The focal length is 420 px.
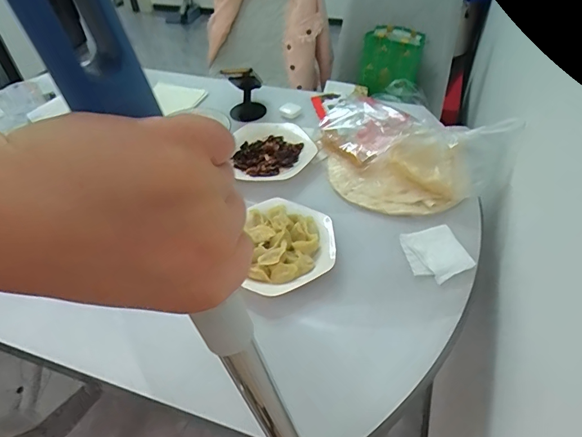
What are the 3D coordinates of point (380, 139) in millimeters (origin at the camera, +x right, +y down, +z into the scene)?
(186, -164, 875)

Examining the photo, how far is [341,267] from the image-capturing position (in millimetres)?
706

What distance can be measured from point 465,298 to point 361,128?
16.62 inches

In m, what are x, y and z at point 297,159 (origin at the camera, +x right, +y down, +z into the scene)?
(0.014, -0.124, 0.894)

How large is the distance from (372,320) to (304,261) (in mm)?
139

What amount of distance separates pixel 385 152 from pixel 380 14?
88.9 centimetres

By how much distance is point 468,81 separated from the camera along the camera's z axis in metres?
2.089

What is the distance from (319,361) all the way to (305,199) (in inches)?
13.10

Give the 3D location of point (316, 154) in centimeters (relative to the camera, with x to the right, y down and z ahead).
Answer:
(5.4, -13.6, 89.0)

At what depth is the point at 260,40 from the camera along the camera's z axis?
1.630 m

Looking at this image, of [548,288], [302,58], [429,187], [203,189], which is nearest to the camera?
[203,189]

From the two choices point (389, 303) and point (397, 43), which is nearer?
point (389, 303)

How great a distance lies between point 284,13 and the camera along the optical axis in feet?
5.071

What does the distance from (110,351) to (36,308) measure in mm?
183

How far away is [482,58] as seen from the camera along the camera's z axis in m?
1.923

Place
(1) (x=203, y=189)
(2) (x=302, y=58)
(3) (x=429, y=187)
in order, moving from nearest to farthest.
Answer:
(1) (x=203, y=189) < (3) (x=429, y=187) < (2) (x=302, y=58)

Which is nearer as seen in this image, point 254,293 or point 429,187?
point 254,293

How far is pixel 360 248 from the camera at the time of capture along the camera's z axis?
73.4cm

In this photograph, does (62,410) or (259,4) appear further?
(259,4)

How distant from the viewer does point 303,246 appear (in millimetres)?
699

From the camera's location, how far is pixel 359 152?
838 mm

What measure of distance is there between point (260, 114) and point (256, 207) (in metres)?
0.379

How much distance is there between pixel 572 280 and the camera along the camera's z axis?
2.004ft
